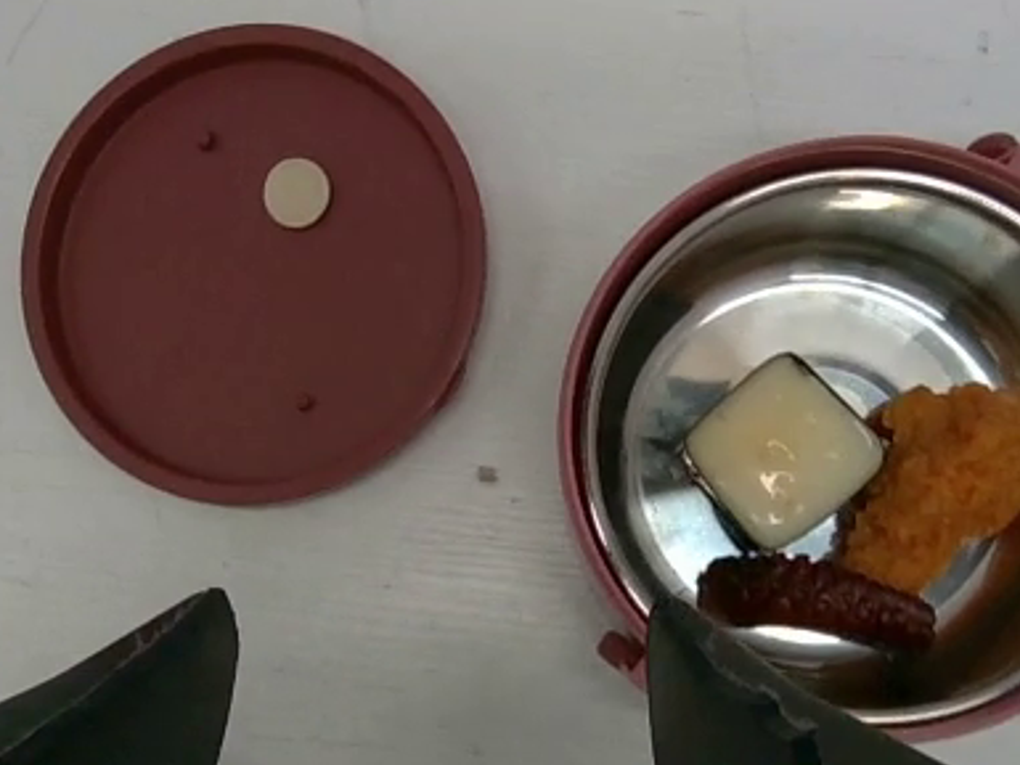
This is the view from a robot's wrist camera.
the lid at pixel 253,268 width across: 14.2 centimetres
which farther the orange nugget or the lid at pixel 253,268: the lid
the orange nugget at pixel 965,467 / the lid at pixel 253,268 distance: 21.1 centimetres
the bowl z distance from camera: 27.7 centimetres
